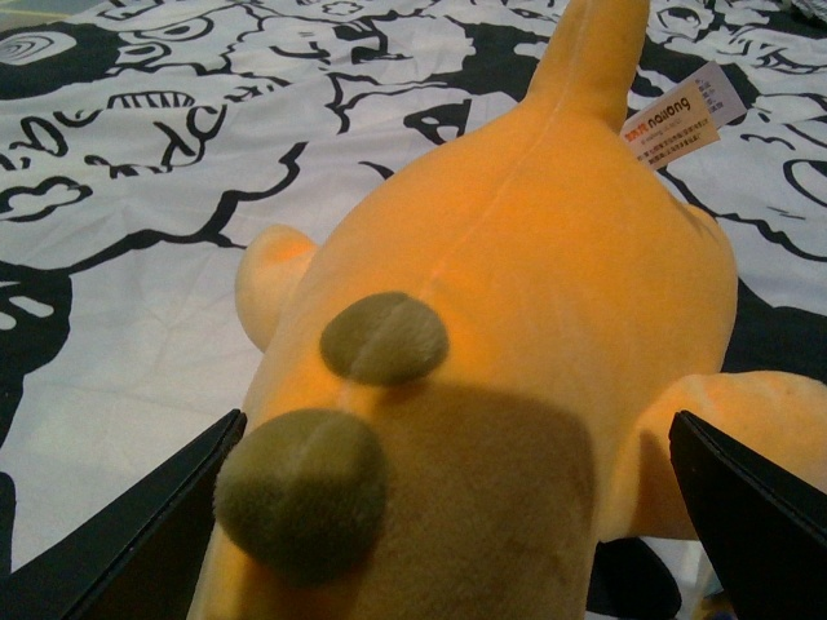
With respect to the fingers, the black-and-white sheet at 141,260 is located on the left.
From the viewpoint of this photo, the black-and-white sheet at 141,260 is 297 mm away.
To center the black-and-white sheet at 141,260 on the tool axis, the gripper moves 167 mm to the left and 51 mm down.
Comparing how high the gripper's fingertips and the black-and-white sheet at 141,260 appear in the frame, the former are lower.
